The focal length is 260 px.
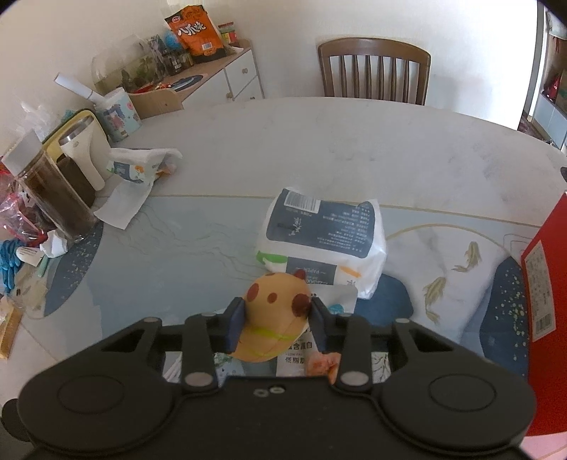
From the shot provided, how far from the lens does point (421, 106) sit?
421 mm

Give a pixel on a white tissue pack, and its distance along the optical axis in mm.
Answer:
(324, 241), 221 mm

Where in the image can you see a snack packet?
[295,361]

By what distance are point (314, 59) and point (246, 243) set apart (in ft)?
3.318

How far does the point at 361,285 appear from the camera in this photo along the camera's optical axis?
21.9 cm

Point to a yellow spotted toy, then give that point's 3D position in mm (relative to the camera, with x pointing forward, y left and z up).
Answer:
[273,317], at (135, 2, -39)

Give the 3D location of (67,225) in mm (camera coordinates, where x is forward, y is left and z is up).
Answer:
(330, 341, 26)

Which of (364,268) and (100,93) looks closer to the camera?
(364,268)

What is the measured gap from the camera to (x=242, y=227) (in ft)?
1.005

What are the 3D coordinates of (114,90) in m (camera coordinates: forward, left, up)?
(0.516, 0.431, 0.401)

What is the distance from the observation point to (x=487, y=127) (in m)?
0.359

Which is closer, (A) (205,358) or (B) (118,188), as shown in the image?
(A) (205,358)

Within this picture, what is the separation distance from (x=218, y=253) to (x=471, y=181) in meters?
0.349

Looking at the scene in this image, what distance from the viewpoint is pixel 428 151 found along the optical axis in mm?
337

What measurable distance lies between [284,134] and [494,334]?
0.407m

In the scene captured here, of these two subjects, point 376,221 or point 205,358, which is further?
point 376,221

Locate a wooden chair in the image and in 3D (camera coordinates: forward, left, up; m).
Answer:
[374, 71], at (0.873, -0.401, 0.706)

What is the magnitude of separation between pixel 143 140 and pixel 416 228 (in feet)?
1.894

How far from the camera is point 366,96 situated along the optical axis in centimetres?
97.1

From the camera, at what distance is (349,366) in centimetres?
6.3

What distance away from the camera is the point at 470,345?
7.01 inches
